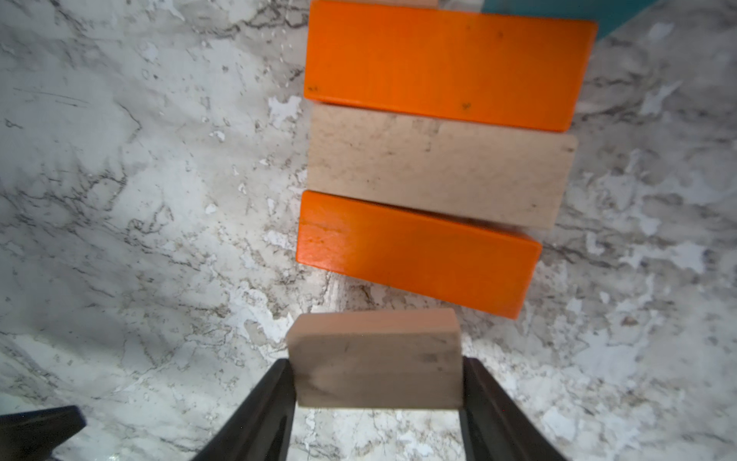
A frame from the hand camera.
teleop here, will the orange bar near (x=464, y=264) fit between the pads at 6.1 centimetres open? Yes
